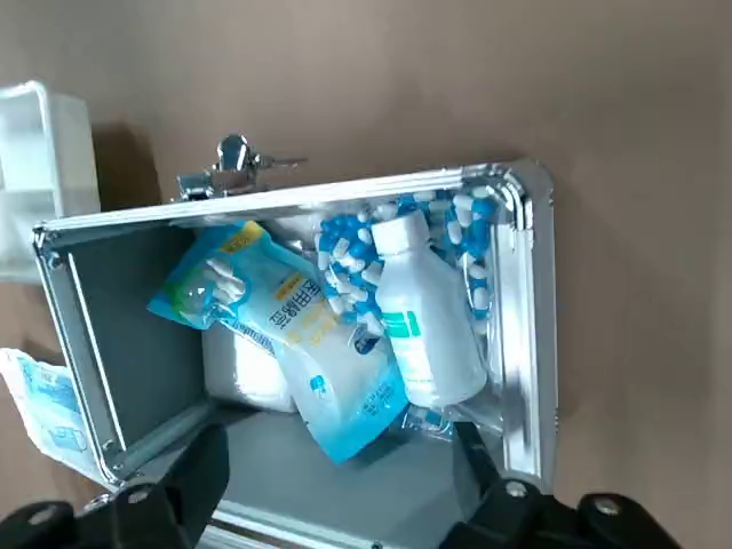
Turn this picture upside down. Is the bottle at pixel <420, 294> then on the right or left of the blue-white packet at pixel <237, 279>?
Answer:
Left
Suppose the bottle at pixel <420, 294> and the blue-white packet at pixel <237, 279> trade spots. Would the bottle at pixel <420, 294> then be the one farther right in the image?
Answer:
No
